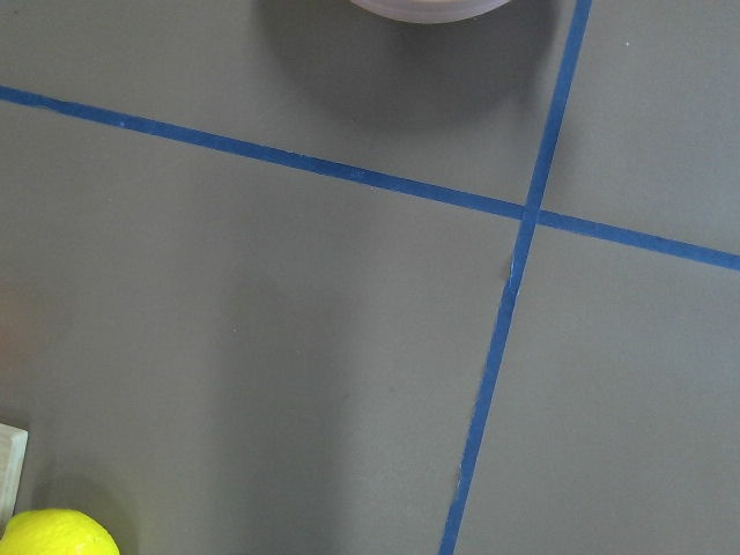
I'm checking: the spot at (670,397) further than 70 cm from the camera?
Nope.

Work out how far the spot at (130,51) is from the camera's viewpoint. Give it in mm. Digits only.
371

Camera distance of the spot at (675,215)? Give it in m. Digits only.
0.357

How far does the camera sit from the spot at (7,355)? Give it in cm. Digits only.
38.0

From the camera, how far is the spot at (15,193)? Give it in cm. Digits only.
37.7

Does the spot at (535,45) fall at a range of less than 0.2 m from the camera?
Nope.

